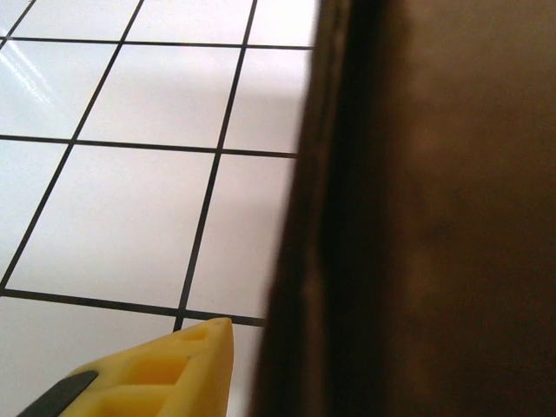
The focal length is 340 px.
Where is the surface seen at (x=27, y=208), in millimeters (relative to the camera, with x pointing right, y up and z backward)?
(-149, 1, -203)

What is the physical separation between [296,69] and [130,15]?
157mm

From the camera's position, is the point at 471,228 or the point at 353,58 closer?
the point at 471,228

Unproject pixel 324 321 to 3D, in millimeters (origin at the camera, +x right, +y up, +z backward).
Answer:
(23, -52, -162)

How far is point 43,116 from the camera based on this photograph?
0.780 feet

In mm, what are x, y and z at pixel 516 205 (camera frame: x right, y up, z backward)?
(129, 3, -182)

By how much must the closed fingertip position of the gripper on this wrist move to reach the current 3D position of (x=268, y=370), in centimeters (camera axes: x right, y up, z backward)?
(-0.5, -3.9, -6.3)

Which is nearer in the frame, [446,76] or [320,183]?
[320,183]

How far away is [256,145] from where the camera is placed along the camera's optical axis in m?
0.22

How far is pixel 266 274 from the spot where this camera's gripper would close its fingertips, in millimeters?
84

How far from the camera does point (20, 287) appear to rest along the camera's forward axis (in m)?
0.18

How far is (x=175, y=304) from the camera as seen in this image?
17.3cm

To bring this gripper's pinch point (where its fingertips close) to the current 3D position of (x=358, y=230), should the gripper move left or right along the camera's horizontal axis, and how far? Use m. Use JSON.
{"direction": "right", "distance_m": 0.042}

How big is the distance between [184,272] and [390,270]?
10.5cm

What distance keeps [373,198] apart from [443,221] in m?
0.04

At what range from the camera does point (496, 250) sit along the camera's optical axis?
17.0 centimetres

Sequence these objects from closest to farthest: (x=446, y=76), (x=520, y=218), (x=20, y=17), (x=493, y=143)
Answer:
1. (x=520, y=218)
2. (x=493, y=143)
3. (x=446, y=76)
4. (x=20, y=17)

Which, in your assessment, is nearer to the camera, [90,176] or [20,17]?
[90,176]

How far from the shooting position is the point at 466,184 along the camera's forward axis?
0.19 meters

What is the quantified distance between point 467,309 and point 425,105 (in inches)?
5.02

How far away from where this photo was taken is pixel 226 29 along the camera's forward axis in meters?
0.27

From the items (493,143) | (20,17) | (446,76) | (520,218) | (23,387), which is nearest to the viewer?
(23,387)

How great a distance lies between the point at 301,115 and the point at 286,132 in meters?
0.02

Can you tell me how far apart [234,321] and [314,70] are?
179 millimetres

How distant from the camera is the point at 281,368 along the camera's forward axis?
0.511ft

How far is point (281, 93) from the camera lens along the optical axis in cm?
23.6

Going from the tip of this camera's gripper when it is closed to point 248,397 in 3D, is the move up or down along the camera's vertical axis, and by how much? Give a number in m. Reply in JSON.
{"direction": "down", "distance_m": 0.049}
